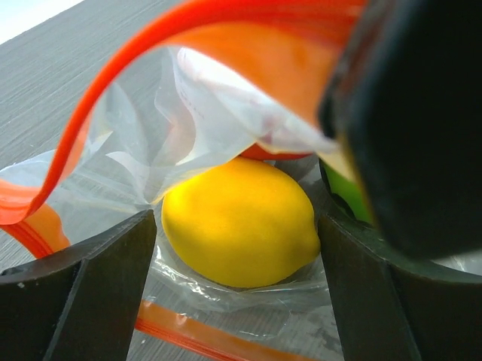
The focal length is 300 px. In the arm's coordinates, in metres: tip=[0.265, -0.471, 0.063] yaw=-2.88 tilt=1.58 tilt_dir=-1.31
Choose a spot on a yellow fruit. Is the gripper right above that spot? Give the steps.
Yellow fruit: pixel (238, 222)
Spot straight below the gripper: (236, 215)
Gap right in the picture ≈ 0.001 m
Gap up in the picture ≈ -0.007 m
Picture right, in the arm's axes = (cos(yaw), sin(yaw)) = (cos(-2.88), sin(-2.88)) = (-0.966, -0.259)
Picture up, in the arm's axes = (-sin(yaw), cos(yaw)) = (0.259, -0.966)
Move = gap right * picture right + gap up * picture up = 0.001 * (-0.966, -0.259) + (-0.007) * (0.259, -0.966) = (-0.003, 0.007) m
Goal = tip + move = (0.265, -0.471) + (-0.003, 0.007) = (0.262, -0.464) m
Length of the move = sqrt((-0.003)^2 + 0.007^2) = 0.008 m
Lined up (within 0.02 m)? 0.008 < 0.02, so yes
